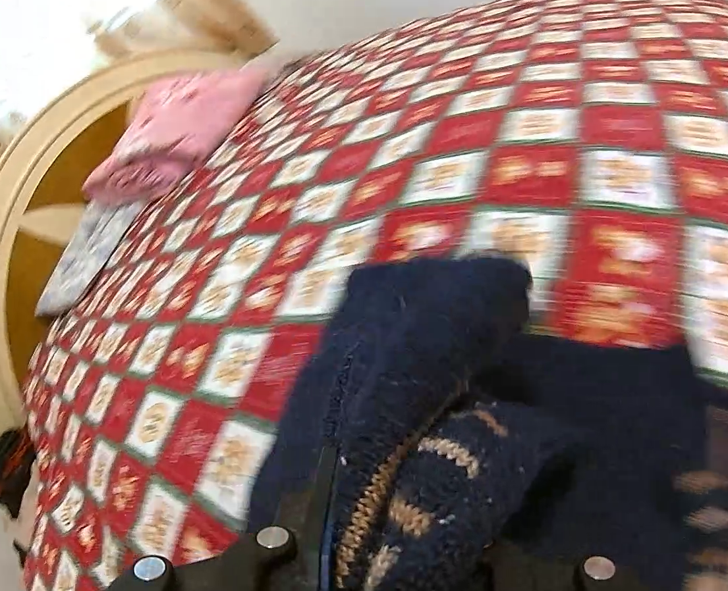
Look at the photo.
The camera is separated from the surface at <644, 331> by twenty-two centimetres.
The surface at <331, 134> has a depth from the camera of sixty-eight centimetres.
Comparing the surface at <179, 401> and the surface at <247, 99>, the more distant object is the surface at <247, 99>.
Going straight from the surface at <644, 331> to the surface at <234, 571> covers twenty-seven centimetres.
